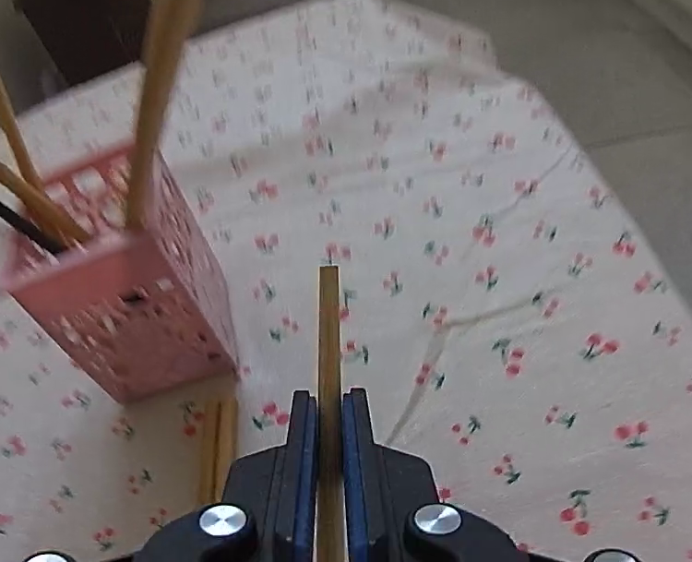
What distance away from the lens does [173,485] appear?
240 millimetres

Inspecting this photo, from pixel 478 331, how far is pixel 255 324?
0.368ft

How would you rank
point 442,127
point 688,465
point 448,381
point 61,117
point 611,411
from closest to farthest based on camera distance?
point 688,465 → point 611,411 → point 448,381 → point 442,127 → point 61,117

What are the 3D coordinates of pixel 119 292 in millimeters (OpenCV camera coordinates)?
(-91, 5, 217)

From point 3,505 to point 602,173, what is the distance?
70.6 centimetres

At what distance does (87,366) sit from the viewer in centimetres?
24.6

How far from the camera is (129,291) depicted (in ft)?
0.714

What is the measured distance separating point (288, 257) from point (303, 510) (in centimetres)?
24.2

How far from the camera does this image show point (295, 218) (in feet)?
1.093

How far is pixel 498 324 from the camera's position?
0.260m

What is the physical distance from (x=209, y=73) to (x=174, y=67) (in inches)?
14.58

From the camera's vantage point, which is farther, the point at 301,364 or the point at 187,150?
the point at 187,150

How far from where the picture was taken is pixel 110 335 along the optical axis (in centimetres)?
23.4

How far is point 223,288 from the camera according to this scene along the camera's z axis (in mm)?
305

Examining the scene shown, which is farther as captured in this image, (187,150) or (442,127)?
(187,150)

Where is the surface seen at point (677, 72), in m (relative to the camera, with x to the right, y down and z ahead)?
(0.546, -0.338, 0.773)

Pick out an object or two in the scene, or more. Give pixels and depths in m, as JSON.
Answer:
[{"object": "pink perforated holder", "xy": [137, 299], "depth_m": 0.222}]

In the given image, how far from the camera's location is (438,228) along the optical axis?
1.003 feet
